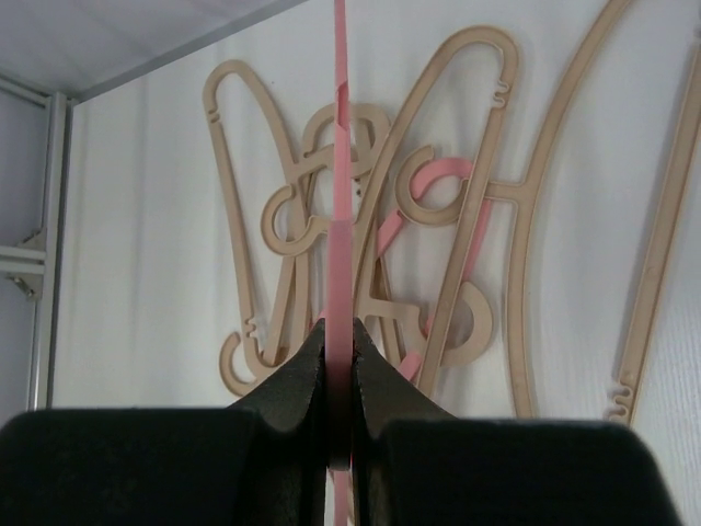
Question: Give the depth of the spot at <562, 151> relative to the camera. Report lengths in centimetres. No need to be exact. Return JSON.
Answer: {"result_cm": 36}

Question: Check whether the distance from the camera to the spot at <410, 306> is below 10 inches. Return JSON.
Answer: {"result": false}

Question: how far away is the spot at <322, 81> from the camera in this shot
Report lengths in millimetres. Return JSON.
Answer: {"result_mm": 493}

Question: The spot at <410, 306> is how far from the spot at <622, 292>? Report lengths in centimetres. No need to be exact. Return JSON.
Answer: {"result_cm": 17}

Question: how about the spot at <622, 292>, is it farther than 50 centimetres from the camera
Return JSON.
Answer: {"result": false}

